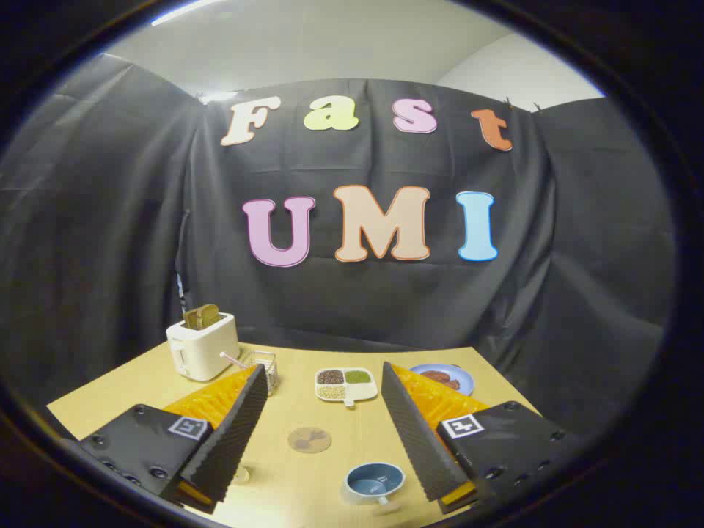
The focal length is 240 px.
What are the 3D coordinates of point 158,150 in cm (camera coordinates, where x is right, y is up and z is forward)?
(-85.5, 61.0, 69.2)

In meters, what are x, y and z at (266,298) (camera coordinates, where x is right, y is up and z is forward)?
(-0.333, -0.152, 0.891)

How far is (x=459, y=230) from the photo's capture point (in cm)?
85.7

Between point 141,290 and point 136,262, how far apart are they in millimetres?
134

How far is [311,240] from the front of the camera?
87.3 cm

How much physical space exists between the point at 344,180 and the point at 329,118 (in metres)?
0.36

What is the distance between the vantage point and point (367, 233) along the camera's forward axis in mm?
862

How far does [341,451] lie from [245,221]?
3.030 ft

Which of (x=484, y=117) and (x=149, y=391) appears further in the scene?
(x=484, y=117)

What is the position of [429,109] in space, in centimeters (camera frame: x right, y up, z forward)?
(37.3, 81.6, 84.2)

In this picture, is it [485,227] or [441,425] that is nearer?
[441,425]

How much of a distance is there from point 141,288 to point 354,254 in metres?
0.90

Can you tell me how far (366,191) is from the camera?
0.86 m

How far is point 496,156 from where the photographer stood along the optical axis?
84.3cm

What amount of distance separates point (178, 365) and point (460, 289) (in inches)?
38.57

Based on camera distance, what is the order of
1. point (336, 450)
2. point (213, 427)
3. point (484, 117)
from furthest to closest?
point (484, 117), point (336, 450), point (213, 427)

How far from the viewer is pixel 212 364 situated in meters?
0.49

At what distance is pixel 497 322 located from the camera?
85.6 centimetres

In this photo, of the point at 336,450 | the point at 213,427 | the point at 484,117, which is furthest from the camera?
the point at 484,117

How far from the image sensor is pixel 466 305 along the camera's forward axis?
857 mm

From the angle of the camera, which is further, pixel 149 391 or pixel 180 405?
pixel 149 391

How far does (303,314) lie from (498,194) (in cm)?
98.8

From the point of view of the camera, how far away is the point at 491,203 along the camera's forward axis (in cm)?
84.9
